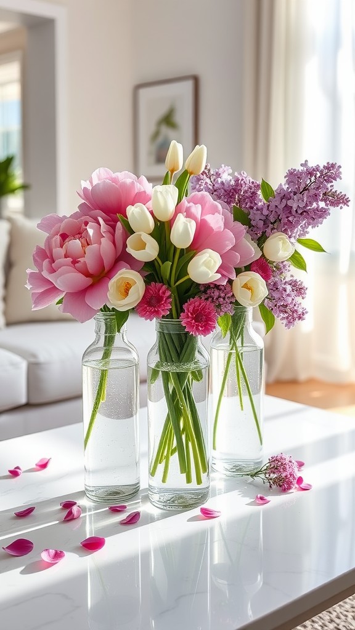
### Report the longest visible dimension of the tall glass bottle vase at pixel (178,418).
0.23 meters

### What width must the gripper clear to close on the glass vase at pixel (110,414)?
0.06 meters

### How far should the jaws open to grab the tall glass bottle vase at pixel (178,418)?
0.07 meters

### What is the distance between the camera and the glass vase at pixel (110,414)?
1.30 meters

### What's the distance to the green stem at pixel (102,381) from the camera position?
1.29 meters

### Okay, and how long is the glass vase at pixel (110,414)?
0.23 meters

